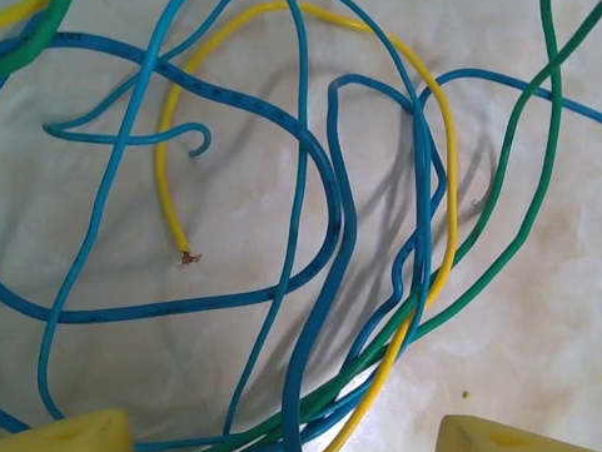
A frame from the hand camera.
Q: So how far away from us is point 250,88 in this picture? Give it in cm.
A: The estimated depth of point 250,88 from the camera is 15.5 cm.
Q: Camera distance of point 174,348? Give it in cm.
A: The distance from the camera to point 174,348 is 12.9 cm.
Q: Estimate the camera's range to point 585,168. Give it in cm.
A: In this image, the depth of point 585,168 is roughly 21.0 cm.
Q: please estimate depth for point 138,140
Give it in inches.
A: The camera sees point 138,140 at a depth of 5.4 in.
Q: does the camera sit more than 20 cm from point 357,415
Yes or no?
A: No
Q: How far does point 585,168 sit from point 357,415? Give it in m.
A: From point 357,415 to point 585,168 it is 0.151 m.
